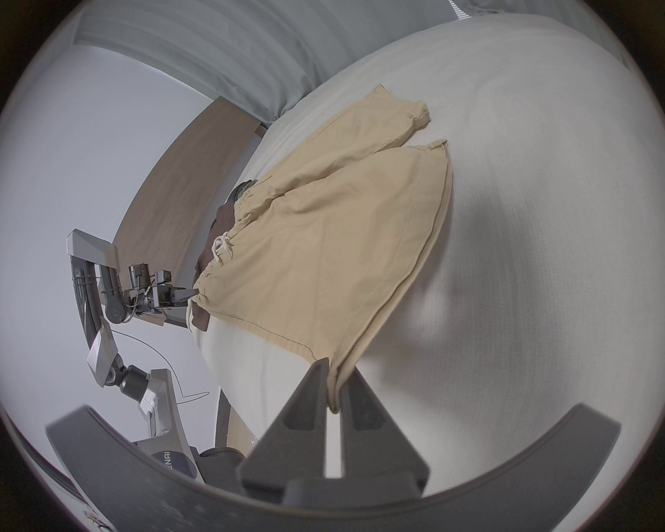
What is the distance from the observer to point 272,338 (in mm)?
199

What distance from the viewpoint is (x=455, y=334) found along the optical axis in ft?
0.330

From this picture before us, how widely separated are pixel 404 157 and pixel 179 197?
1119mm

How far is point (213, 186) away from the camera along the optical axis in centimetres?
89.4

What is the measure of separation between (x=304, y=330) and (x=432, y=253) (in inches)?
5.31

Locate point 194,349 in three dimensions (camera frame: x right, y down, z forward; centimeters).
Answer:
(-77.4, 46.7, 80.9)

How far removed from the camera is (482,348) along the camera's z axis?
86 mm

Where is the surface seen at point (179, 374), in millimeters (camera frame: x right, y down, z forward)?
(-858, 610, 727)

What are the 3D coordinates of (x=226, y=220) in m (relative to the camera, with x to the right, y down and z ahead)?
(-0.331, -0.147, 0.510)

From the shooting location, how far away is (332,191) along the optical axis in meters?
0.196

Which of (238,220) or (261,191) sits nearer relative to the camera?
(261,191)

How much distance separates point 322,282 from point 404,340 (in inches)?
3.55

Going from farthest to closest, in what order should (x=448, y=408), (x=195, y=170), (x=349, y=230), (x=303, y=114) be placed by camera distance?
(x=195, y=170)
(x=303, y=114)
(x=349, y=230)
(x=448, y=408)

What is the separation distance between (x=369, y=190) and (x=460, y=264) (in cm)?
10.8

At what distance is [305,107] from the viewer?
0.684 m

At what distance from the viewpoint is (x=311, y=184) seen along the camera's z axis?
0.764 feet

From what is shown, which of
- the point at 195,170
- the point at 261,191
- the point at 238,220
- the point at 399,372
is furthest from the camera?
the point at 195,170

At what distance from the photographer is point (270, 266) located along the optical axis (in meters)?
0.241

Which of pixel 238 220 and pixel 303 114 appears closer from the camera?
pixel 238 220

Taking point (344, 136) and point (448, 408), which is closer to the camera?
point (448, 408)

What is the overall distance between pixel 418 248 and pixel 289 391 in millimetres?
192

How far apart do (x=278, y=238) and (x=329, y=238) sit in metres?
0.094

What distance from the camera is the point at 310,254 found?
0.658 ft
